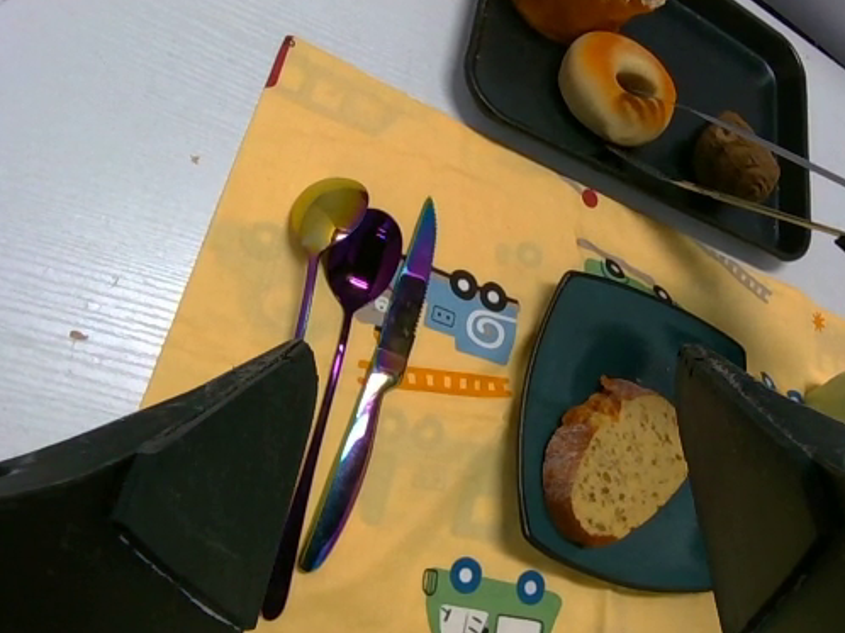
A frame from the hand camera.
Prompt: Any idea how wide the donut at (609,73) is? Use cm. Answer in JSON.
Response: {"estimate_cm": 9.1}

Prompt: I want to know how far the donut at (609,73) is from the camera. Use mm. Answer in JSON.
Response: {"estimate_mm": 477}

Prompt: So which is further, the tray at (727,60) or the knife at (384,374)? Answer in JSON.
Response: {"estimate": "tray"}

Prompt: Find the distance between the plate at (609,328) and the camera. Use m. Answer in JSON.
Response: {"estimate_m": 0.439}

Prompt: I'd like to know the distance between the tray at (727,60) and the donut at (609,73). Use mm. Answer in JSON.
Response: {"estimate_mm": 203}

